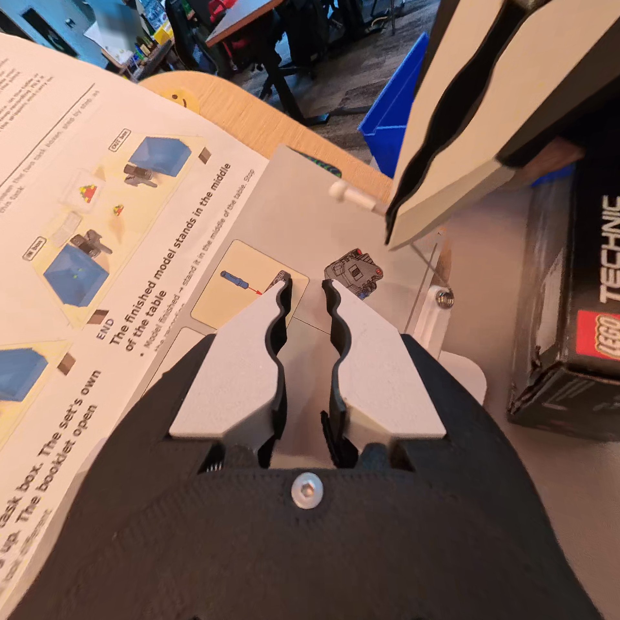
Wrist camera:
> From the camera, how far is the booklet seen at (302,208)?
Looks like 15.9 centimetres.
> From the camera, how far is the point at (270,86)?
Looks like 253.9 centimetres.
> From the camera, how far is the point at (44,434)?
Looks like 11.6 centimetres.
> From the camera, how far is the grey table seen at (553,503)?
Looks like 22.1 centimetres.
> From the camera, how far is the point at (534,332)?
Looks like 16.3 centimetres.
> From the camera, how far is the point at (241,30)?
Looks like 176.4 centimetres.
